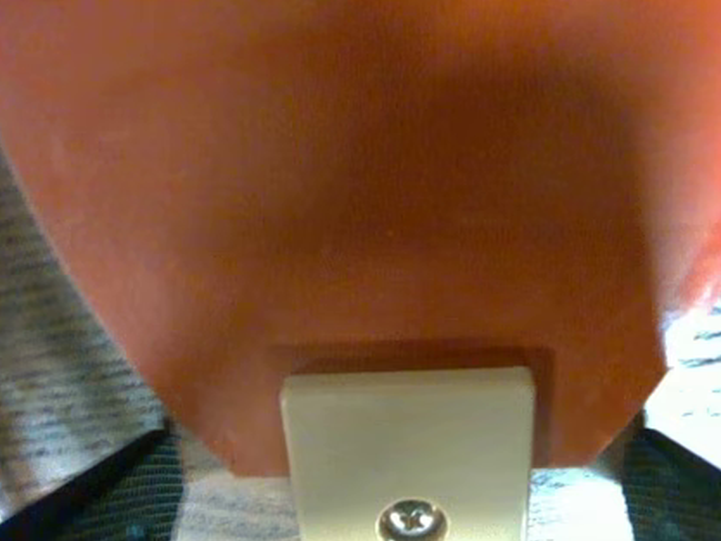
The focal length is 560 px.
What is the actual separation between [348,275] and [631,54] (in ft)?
0.149

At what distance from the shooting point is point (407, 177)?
7.2 cm

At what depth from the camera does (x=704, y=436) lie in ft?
0.309

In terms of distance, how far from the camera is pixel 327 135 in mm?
71

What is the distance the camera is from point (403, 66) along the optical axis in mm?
68

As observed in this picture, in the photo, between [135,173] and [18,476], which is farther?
[18,476]

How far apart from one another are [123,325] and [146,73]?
3.6cm

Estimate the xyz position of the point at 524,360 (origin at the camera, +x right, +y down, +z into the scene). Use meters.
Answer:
(0.024, 0.013, 0.079)

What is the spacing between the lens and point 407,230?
74 millimetres

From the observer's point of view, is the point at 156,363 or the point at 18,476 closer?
the point at 156,363

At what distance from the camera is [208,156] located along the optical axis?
7.4 cm

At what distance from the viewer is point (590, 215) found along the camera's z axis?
7.2 cm

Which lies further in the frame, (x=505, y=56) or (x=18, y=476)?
(x=18, y=476)

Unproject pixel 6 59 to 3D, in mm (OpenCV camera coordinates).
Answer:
(-46, -27, 74)

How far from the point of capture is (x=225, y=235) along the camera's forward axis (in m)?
0.077

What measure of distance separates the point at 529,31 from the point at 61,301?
0.081 metres

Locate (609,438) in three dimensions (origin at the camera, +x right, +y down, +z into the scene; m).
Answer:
(0.040, 0.027, 0.088)

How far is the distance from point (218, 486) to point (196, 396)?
2.8 cm

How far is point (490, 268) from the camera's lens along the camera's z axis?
0.246 ft

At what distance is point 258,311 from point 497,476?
0.041 metres

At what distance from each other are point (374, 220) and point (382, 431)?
0.096 ft
